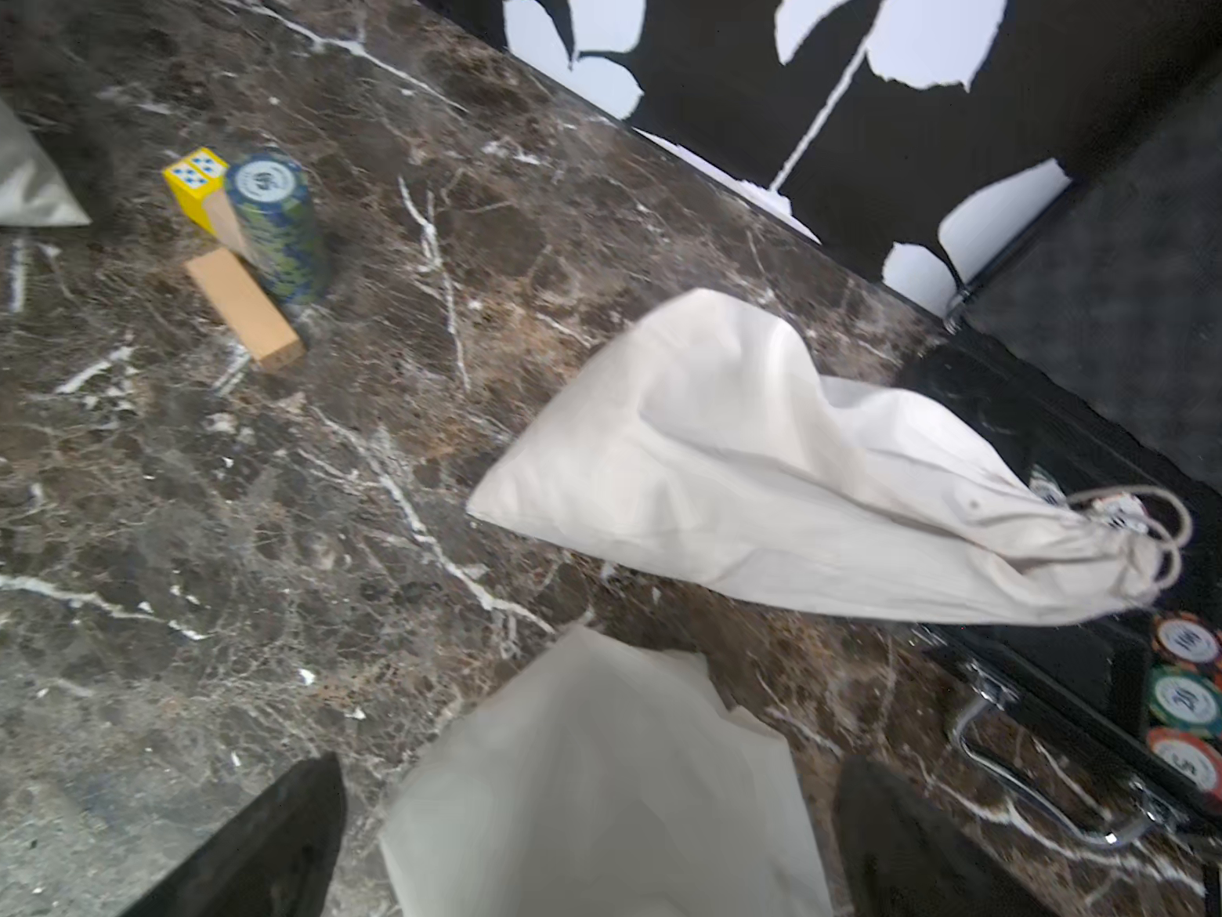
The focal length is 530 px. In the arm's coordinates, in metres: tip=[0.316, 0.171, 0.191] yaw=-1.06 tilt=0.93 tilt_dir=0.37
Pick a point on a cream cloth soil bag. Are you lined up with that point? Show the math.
Cream cloth soil bag: at (728, 471)
Going straight down, the gripper lands at: (540, 769)
Offset right in the picture ~ 0.079 m
Offset up in the picture ~ 0.110 m
Picture right, in the arm's axes = (cos(yaw), sin(yaw)) = (cos(-1.06), sin(-1.06)) = (0.489, -0.872)
Picture up, in the arm's axes = (-sin(yaw), cos(yaw)) = (0.872, 0.489)
Move = offset right * picture right + offset up * picture up = 0.079 * (0.489, -0.872) + 0.110 * (0.872, 0.489) = (0.135, -0.015) m
Goal = tip + move = (0.316, 0.171) + (0.135, -0.015) = (0.451, 0.156) m
Distance to move = sqrt(0.135**2 + (-0.015)**2) = 0.136 m
Lined up (within 0.02 m)? 0.136 >= 0.02, so no
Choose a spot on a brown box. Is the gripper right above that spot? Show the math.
Brown box: at (216, 272)
Going straight down, the gripper lands at: (540, 769)
Offset right in the picture ~ -0.189 m
Offset up in the picture ~ 0.233 m
Picture right, in the arm's axes = (cos(yaw), sin(yaw)) = (cos(-1.06), sin(-1.06)) = (0.489, -0.872)
Picture up, in the arm's axes = (-sin(yaw), cos(yaw)) = (0.872, 0.489)
Move = offset right * picture right + offset up * picture up = -0.189 * (0.489, -0.872) + 0.233 * (0.872, 0.489) = (0.111, 0.279) m
Goal = tip + move = (0.316, 0.171) + (0.111, 0.279) = (0.427, 0.450) m
Distance to move = sqrt(0.111**2 + 0.279**2) = 0.300 m
Lined up (within 0.02 m)? 0.300 >= 0.02, so no
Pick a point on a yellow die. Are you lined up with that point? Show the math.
Yellow die: at (195, 177)
Going straight down, the gripper lands at: (540, 769)
Offset right in the picture ~ -0.208 m
Offset up in the picture ~ 0.282 m
Picture right, in the arm's axes = (cos(yaw), sin(yaw)) = (cos(-1.06), sin(-1.06)) = (0.489, -0.872)
Picture up, in the arm's axes = (-sin(yaw), cos(yaw)) = (0.872, 0.489)
Move = offset right * picture right + offset up * picture up = -0.208 * (0.489, -0.872) + 0.282 * (0.872, 0.489) = (0.144, 0.319) m
Goal = tip + move = (0.316, 0.171) + (0.144, 0.319) = (0.460, 0.490) m
Distance to move = sqrt(0.144**2 + 0.319**2) = 0.350 m
Lined up (within 0.02 m)? 0.350 >= 0.02, so no
